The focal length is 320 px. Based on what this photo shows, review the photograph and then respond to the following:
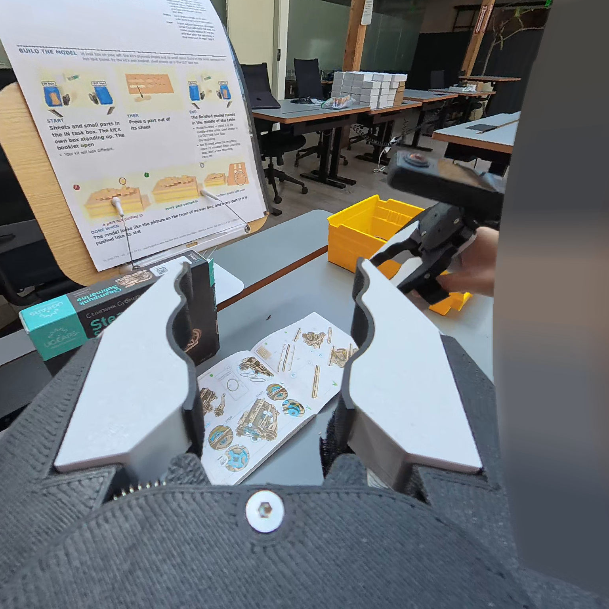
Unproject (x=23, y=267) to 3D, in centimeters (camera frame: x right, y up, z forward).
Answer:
(-96.9, 13.0, 100.6)

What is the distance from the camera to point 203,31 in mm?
419

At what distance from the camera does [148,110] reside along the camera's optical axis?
38.4cm

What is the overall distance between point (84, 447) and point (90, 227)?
39.3 cm

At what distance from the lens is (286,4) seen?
14.210 feet

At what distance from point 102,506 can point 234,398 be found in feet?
1.240

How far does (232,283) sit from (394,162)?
40.3 centimetres

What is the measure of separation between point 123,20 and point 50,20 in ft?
0.268

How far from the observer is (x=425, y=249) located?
34.9 centimetres

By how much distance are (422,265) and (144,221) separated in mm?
352

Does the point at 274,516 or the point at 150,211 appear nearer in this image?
the point at 274,516

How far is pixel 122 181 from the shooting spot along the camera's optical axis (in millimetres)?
381

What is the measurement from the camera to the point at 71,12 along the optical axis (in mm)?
315

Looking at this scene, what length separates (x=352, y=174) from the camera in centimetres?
378.6

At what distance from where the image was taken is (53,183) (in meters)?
0.332

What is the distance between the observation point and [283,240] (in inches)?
30.97

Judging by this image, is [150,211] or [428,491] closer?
[428,491]

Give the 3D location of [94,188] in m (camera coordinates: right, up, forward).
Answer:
(-0.256, 0.142, 0.361)

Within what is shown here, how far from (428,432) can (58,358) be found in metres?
0.351

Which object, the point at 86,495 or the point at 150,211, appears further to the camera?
the point at 150,211

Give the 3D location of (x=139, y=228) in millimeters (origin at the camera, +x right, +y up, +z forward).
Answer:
(-222, 102, 405)
